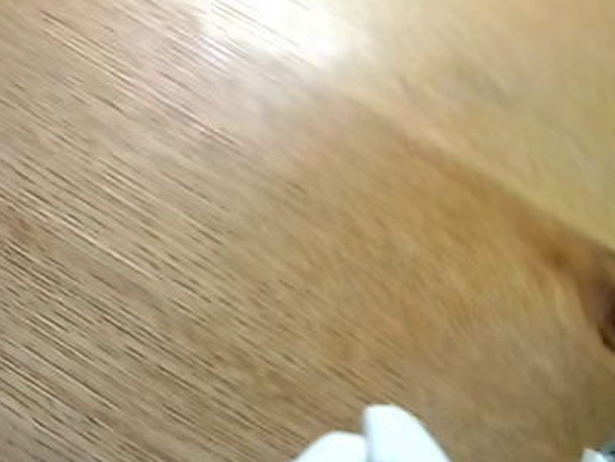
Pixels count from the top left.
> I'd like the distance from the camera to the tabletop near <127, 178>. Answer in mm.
It's 146 millimetres away.
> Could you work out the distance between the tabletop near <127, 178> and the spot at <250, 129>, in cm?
roughly 3.0 centimetres
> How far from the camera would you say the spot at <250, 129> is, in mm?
It's about 155 millimetres away.
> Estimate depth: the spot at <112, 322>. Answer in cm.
Its depth is about 13.5 centimetres.
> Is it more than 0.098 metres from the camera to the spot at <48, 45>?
yes
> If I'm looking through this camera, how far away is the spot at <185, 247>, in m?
Around 0.144 metres.
